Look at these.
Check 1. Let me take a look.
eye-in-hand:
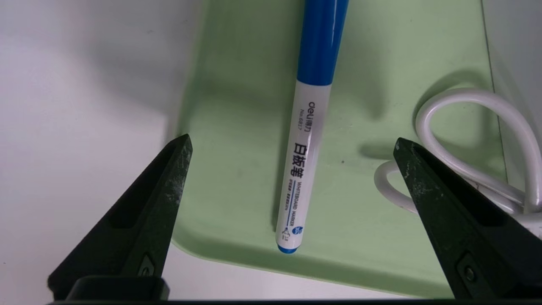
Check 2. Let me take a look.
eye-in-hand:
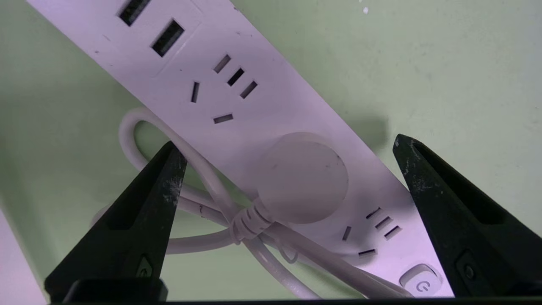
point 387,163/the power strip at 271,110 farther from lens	Point 387,163.
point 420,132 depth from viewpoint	13.3 cm.
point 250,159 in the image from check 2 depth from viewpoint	10.1 cm.
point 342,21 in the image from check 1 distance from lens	10.3 cm.
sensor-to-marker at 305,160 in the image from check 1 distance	13.2 cm.
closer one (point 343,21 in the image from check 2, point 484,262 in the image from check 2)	Point 484,262 in the image from check 2.
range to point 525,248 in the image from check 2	6.7 cm.
